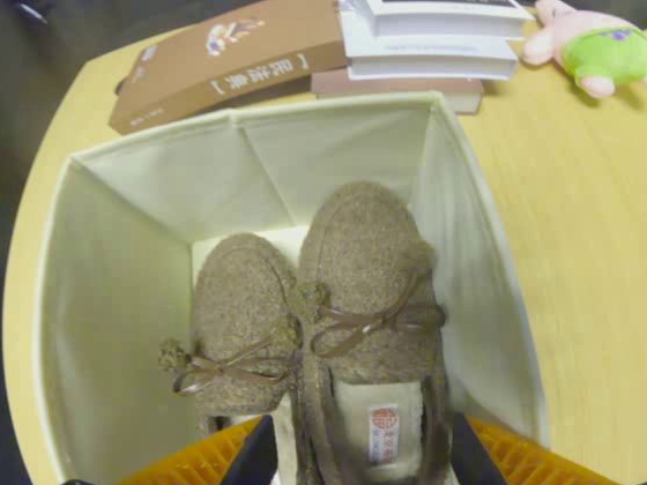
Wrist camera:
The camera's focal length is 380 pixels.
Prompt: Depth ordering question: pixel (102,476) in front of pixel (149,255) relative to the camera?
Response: Yes

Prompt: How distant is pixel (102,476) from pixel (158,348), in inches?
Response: Around 4.5 inches, point to point.

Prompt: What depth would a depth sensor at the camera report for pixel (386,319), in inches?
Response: I'd estimate 7.5 inches.

